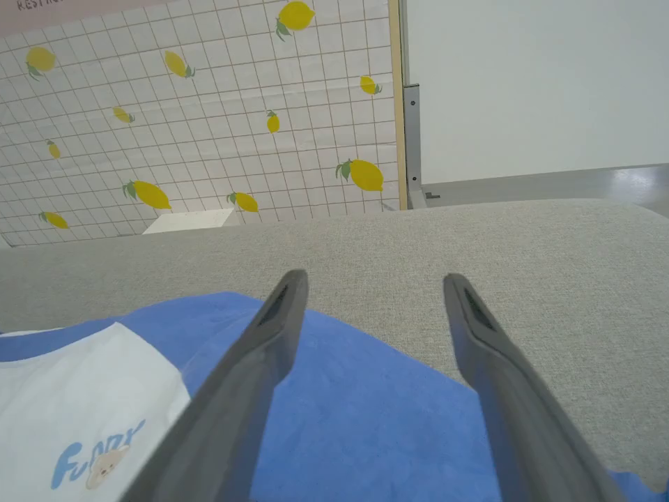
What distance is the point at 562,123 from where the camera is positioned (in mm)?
900

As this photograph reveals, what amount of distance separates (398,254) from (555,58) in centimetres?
86.0

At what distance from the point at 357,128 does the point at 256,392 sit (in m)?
0.797

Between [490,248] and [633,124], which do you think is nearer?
[490,248]

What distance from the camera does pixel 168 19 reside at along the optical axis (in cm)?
71.3

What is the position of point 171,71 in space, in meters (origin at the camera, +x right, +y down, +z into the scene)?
(-0.356, -0.393, 0.772)

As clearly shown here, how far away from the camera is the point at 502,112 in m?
0.903

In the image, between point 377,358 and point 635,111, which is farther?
point 635,111

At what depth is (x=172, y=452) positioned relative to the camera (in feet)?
0.182

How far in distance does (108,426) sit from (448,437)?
184 mm

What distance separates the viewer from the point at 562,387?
188mm

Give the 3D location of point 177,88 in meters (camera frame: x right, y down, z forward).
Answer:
(-0.350, -0.365, 0.792)

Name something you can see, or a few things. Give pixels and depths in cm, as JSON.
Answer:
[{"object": "white wall", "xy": [579, 77], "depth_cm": 82.9}, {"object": "lemon-patterned wall panel", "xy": [162, 125], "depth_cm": 84.7}]

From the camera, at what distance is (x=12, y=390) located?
0.727ft

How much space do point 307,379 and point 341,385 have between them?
23mm

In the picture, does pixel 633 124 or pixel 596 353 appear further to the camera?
pixel 633 124

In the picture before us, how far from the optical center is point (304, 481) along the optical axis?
17.2 centimetres

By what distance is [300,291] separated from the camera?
9.8 cm
